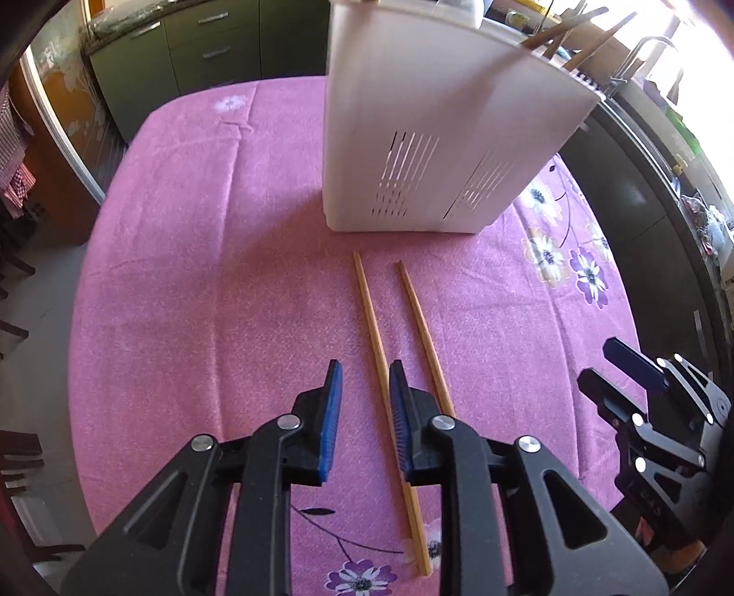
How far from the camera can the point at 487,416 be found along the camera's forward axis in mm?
172

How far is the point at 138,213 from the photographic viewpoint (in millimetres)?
185

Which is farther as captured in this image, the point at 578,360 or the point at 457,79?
the point at 578,360

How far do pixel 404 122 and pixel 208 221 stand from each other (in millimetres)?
164

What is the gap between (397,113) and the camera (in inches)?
4.14

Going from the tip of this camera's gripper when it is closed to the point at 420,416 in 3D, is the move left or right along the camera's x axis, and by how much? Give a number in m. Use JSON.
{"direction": "right", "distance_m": 0.018}

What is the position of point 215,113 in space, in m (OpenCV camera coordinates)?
(-0.174, -0.219, 0.242)

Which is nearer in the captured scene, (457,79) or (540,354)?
(457,79)

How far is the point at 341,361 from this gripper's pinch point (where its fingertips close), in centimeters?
4.4

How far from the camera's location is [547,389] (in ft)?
0.609

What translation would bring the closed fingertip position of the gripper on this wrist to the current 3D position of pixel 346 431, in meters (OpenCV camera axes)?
(-0.010, 0.044, 0.027)

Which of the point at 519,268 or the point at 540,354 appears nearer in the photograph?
the point at 540,354

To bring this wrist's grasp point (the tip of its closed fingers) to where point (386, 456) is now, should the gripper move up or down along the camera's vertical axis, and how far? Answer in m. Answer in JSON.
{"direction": "down", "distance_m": 0.061}

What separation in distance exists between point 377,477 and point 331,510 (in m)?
0.037

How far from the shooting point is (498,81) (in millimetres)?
84

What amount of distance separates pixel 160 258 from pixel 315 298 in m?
0.129

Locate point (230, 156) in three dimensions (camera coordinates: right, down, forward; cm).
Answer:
(-12.5, -13.5, 21.8)

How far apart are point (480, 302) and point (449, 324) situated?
3.4cm

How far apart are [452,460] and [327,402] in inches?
1.77

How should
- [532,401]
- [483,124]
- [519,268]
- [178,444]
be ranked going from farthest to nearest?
[519,268] > [532,401] > [178,444] > [483,124]

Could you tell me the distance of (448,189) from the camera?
0.161 meters

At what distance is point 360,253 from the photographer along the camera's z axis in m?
0.200

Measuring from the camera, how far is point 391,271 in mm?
199

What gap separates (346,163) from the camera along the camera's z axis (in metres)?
0.135

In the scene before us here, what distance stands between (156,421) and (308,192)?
8.13 inches

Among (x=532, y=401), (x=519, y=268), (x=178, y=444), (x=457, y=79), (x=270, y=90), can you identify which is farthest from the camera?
(x=270, y=90)

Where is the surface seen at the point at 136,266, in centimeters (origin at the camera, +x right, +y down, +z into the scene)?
(-18.1, -2.7, 16.9)
